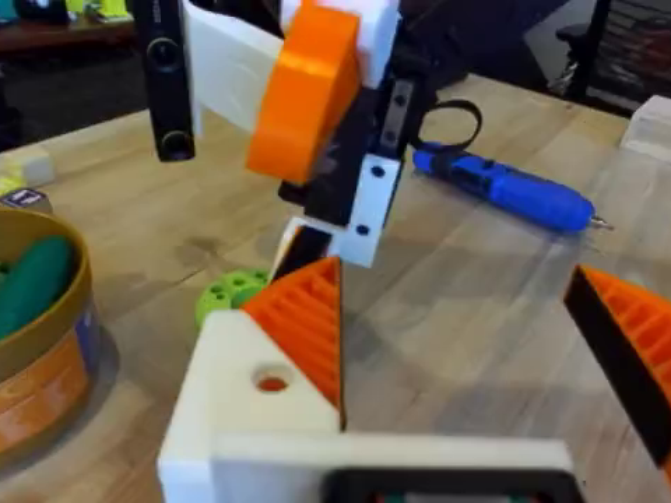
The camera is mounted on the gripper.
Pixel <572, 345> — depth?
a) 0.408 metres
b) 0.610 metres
a
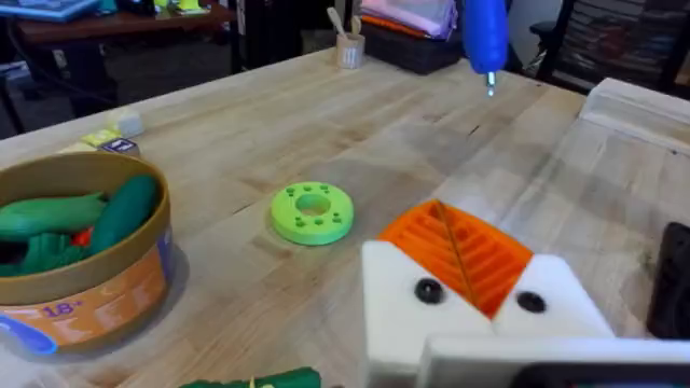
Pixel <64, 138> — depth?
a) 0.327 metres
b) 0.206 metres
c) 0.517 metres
c
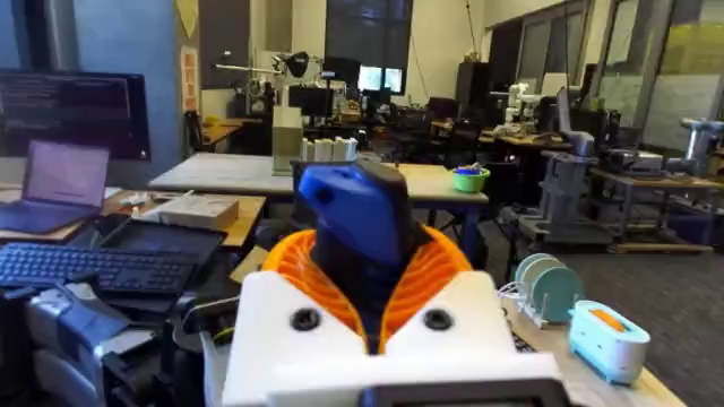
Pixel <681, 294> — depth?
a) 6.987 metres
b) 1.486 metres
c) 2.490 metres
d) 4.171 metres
c
